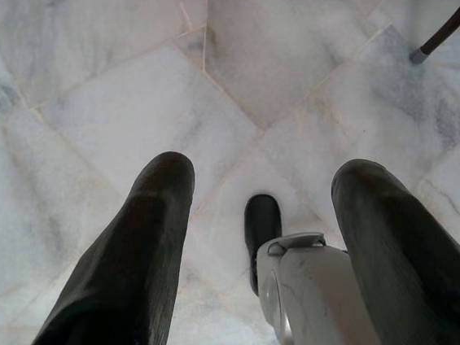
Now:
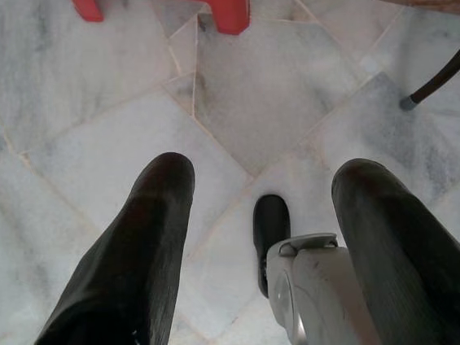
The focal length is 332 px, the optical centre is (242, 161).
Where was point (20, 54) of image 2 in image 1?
[32, 10]
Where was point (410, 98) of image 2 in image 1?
[420, 50]
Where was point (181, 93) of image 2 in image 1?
[192, 47]
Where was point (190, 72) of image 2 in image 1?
[200, 27]
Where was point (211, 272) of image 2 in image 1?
[221, 225]
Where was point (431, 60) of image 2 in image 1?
[440, 14]
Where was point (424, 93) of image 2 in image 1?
[434, 43]
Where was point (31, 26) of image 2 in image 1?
out of view
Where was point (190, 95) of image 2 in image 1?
[200, 50]
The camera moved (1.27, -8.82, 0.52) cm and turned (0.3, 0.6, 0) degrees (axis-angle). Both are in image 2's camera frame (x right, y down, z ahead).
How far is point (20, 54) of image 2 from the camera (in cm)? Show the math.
Same point in image 1: (32, 10)
Lens distortion: small
Corrected for the turn = (32, 10) rotated by (-0.3, -0.6, 0) degrees = (28, 11)
Shift in y = 11 - 54 = -43 px
Pixels from centre = 11 - 161 = -150 px
Depth = (focal length * move down - pixels from centre * move ahead) / shift = (332 * (-8.82) - (-150) * 0.52) / (-43) = (-2928.24 - (-78)) / (-43) = -2850.24 / (-43) = 66.3 cm
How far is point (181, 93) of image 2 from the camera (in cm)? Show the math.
Same point in image 1: (192, 47)
Lens distortion: small
Corrected for the turn = (192, 47) rotated by (-0.3, -0.6, 0) degrees = (189, 49)
Shift in y = 49 - 93 = -44 px
Pixels from centre = 49 - 161 = -112 px
Depth = (focal length * move down - pixels from centre * move ahead) / shift = (332 * (-8.82) - (-112) * 0.52) / (-44) = (-2928.24 - (-58.24)) / (-44) = -2870 / (-44) = 65.2 cm
